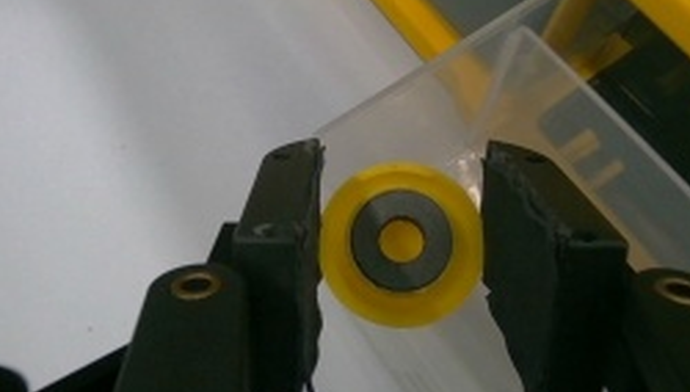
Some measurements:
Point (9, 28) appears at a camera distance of 27 cm.
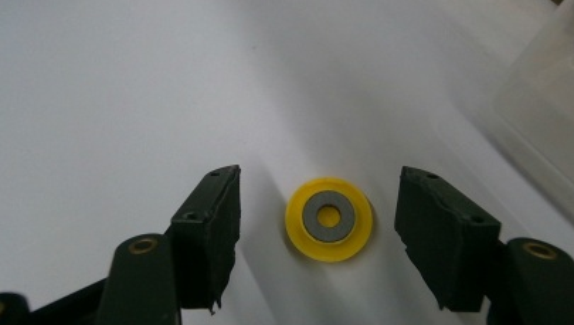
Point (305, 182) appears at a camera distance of 12 cm.
